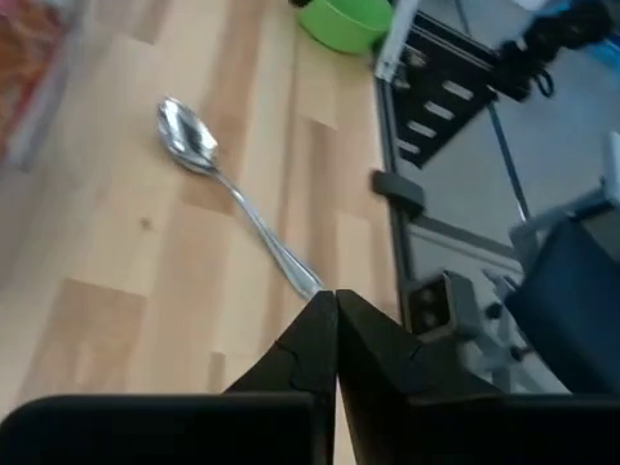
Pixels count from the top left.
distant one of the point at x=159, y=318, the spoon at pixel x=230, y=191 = spoon at pixel x=230, y=191
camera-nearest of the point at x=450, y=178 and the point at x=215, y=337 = point at x=215, y=337
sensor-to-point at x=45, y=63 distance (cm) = 18.8
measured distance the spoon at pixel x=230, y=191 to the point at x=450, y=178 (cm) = 181.0
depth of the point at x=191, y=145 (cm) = 30.6
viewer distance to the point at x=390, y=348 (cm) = 7.2
